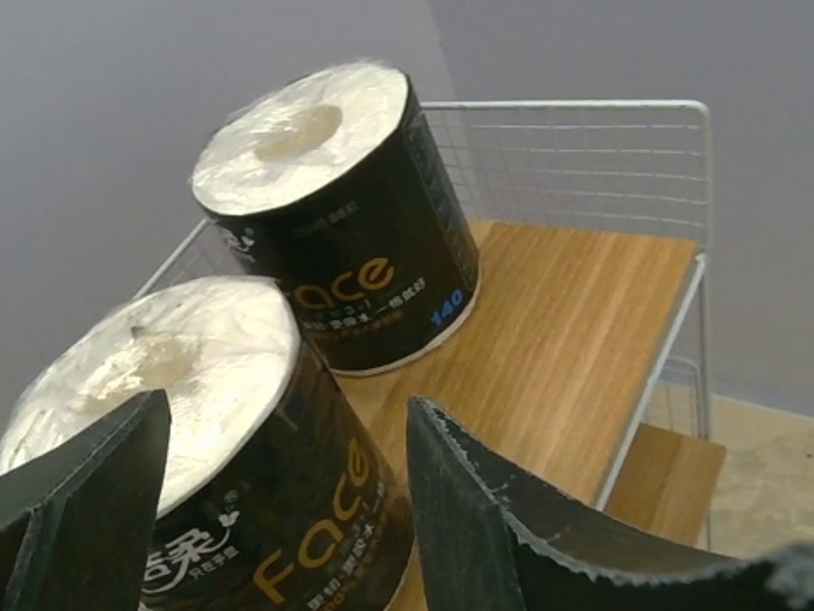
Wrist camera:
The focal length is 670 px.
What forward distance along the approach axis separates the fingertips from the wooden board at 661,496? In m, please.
The along-axis distance from the fingertips to the wooden board at 661,496 works out to 0.085 metres.
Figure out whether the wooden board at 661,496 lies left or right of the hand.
The wooden board at 661,496 lies to the gripper's right.
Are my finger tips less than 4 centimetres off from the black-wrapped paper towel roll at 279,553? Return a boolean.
False
